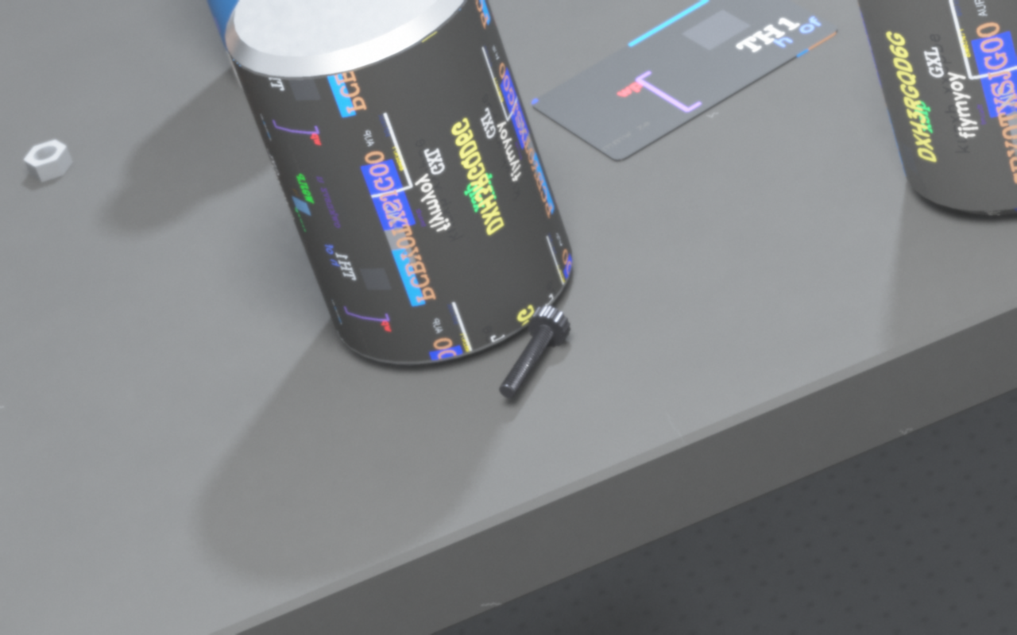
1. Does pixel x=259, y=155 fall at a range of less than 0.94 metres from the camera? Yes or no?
no
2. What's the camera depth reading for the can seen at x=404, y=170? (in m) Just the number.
1.069
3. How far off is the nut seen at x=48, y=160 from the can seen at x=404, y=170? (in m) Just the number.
0.224
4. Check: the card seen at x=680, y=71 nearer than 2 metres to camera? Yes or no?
yes
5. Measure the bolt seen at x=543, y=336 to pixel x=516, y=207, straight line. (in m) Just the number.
0.038
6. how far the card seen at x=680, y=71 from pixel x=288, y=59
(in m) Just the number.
0.186
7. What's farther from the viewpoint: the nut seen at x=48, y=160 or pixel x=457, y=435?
nut seen at x=48, y=160
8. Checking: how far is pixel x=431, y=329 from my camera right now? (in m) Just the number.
1.101
